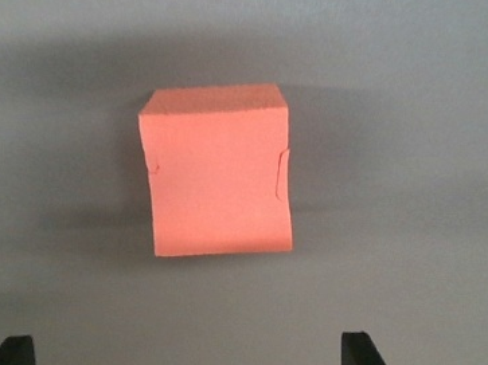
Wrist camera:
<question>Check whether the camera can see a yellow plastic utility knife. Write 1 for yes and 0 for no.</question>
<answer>0</answer>
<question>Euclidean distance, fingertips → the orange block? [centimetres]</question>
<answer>7.6 cm</answer>
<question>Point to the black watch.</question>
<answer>no black watch in this image</answer>
